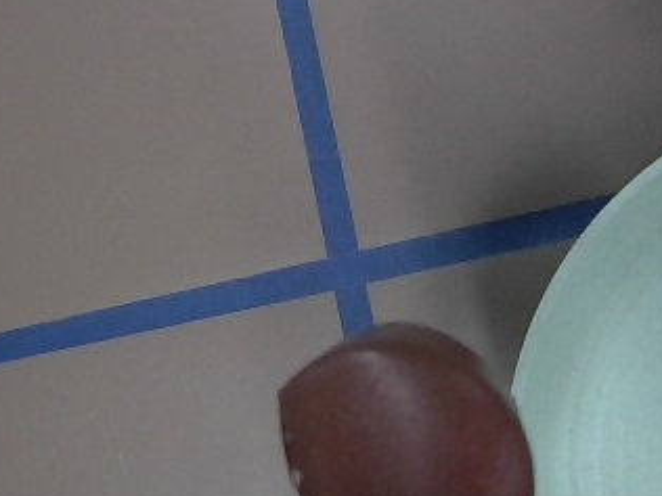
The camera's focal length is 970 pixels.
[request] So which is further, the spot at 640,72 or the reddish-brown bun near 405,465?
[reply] Probably the spot at 640,72.
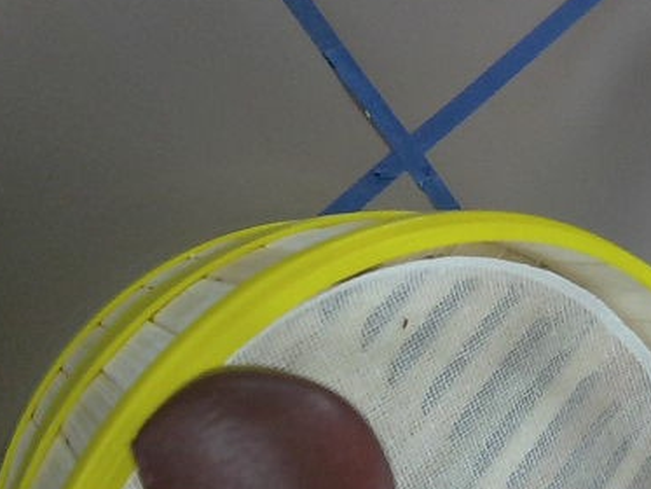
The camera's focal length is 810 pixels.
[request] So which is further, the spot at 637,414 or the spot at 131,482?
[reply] Probably the spot at 637,414.
